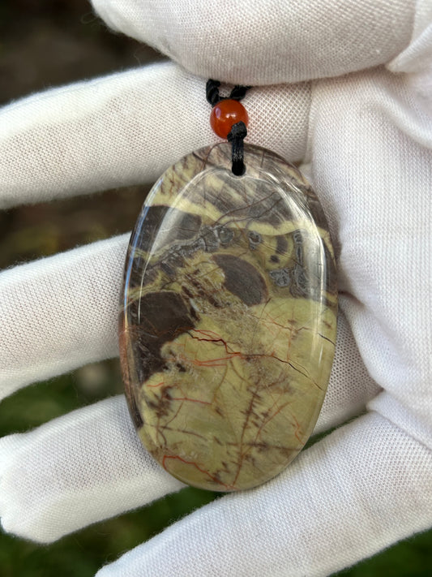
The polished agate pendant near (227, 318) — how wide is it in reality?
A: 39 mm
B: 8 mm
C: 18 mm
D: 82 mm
A: 39 mm
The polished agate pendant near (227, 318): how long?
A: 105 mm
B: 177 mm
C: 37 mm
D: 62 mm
D: 62 mm
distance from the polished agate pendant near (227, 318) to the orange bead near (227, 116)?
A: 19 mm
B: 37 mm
B: 37 mm
